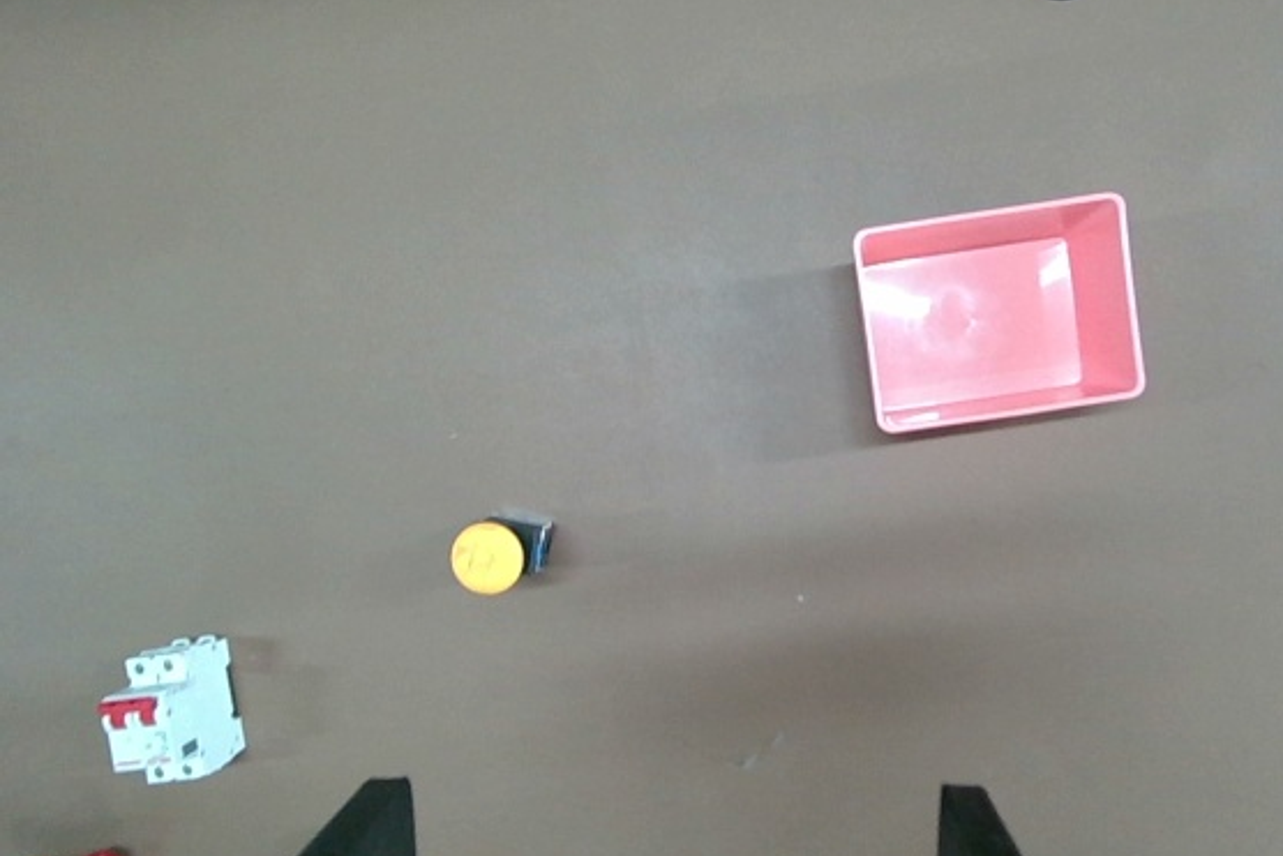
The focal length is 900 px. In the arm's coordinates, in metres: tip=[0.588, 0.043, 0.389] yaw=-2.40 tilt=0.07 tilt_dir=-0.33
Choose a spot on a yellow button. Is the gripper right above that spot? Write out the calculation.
Yellow button: pixel (485, 550)
Spot straight below the gripper: (743, 547)
Gap right in the picture ~ -0.135 m
Gap up in the picture ~ 0.010 m
Picture right, in the arm's axes = (cos(yaw), sin(yaw)) = (cos(-2.40), sin(-2.40)) = (-0.737, -0.675)
Picture up, in the arm's axes = (-sin(yaw), cos(yaw)) = (0.675, -0.737)
Move = gap right * picture right + gap up * picture up = -0.135 * (-0.737, -0.675) + 0.010 * (0.675, -0.737) = (0.106, 0.084) m
Goal = tip + move = (0.588, 0.043) + (0.106, 0.084) = (0.694, 0.127) m
Length of the move = sqrt(0.106**2 + 0.084**2) = 0.135 m
Lined up (within 0.02 m)? 0.135 >= 0.02, so no
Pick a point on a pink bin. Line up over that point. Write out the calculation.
Pink bin: pixel (998, 312)
Spot straight below the gripper: (743, 547)
Gap right in the picture ~ 0.156 m
Gap up in the picture ~ 0.142 m
Picture right, in the arm's axes = (cos(yaw), sin(yaw)) = (cos(-2.40), sin(-2.40)) = (-0.737, -0.675)
Picture up, in the arm's axes = (-sin(yaw), cos(yaw)) = (0.675, -0.737)
Move = gap right * picture right + gap up * picture up = 0.156 * (-0.737, -0.675) + 0.142 * (0.675, -0.737) = (-0.019, -0.210) m
Goal = tip + move = (0.588, 0.043) + (-0.019, -0.210) = (0.569, -0.167) m
Length of the move = sqrt((-0.019)**2 + (-0.210)**2) = 0.211 m
Lined up to begin with (within 0.02 m)? 0.211 >= 0.02, so no
